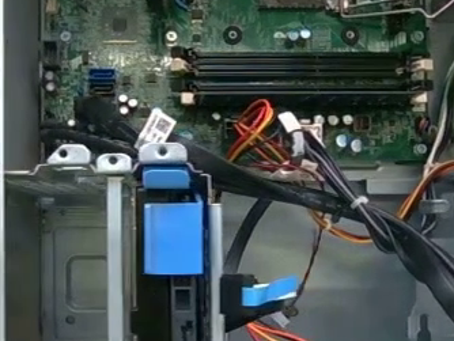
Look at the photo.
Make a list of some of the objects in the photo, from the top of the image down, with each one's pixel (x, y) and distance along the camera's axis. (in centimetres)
1. black RAM slot: [197, 57], 33.0 cm
2. black RAM slot: [388, 67], 33.3 cm
3. black RAM slot: [214, 95], 30.9 cm
4. metal drive bracket: [151, 152], 19.4 cm
5. metal drive bracket: [75, 155], 19.4 cm
6. blue plastic latch: [169, 178], 19.1 cm
7. blue plastic latch: [174, 234], 19.6 cm
8. blue plastic latch: [279, 288], 18.6 cm

